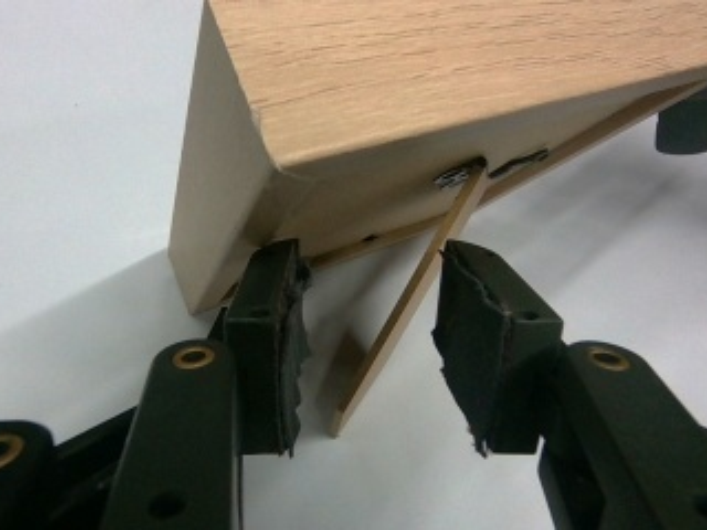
(1) Compare the depth of point (18, 126) and point (407, 164); which is closer to the camera?
(A) point (407, 164)
(B) point (18, 126)
Solution: A
(2) How far into the scene is point (146, 363), counting from the camera?
(A) 14.9 cm
(B) 9.8 cm
(C) 22.6 cm
(D) 6.4 cm
Solution: A
(3) Pick the nearer of point (606, 29) and point (281, 109).
(A) point (606, 29)
(B) point (281, 109)
Solution: B
(4) What depth would a depth sensor at the camera report for point (138, 334)?
(A) 8.0 cm
(B) 4.2 cm
(C) 29.4 cm
(D) 15.3 cm
Solution: D
